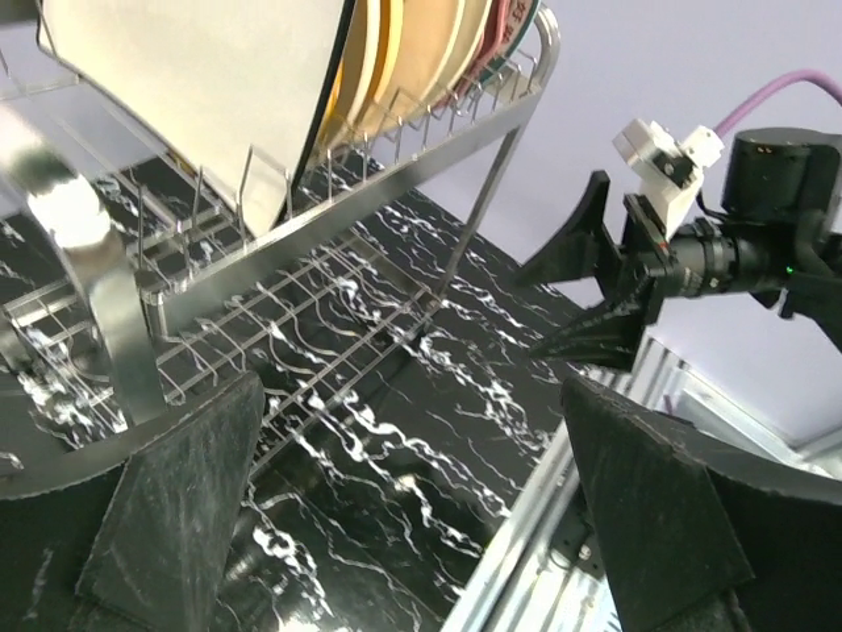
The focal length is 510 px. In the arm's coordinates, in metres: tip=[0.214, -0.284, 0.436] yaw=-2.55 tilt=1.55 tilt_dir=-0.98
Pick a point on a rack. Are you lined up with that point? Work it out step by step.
Rack: at (186, 303)
Going straight down, the gripper lands at: (287, 623)
Gap right in the image ≈ -0.087 m
Gap up in the image ≈ 0.071 m
Image right, in the arm's axes = (cos(yaw), sin(yaw)) = (cos(-2.55), sin(-2.55)) = (-0.830, -0.558)
Image up, in the arm's axes = (-sin(yaw), cos(yaw)) = (0.558, -0.830)
Move = gap right * image right + gap up * image up = -0.087 * (-0.830, -0.558) + 0.071 * (0.558, -0.830) = (0.112, -0.010) m
Target = tip + move = (0.214, -0.284) + (0.112, -0.010) = (0.326, -0.294) m
Length of the move = sqrt(0.112^2 + (-0.010)^2) = 0.112 m
Lined up (within 0.02 m)? 0.112 >= 0.02, so no
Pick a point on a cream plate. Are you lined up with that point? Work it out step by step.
Cream plate: at (224, 75)
Going straight down, the gripper lands at: (287, 623)
Gap right in the image ≈ -0.097 m
Gap up in the image ≈ 0.173 m
Image right, in the arm's axes = (cos(yaw), sin(yaw)) = (cos(-2.55), sin(-2.55)) = (-0.830, -0.558)
Image up, in the arm's axes = (-sin(yaw), cos(yaw)) = (0.558, -0.830)
Move = gap right * image right + gap up * image up = -0.097 * (-0.830, -0.558) + 0.173 * (0.558, -0.830) = (0.177, -0.089) m
Target = tip + move = (0.214, -0.284) + (0.177, -0.089) = (0.391, -0.373) m
Length of the move = sqrt(0.177^2 + (-0.089)^2) = 0.198 m
Lined up (within 0.02 m)? 0.198 >= 0.02, so no
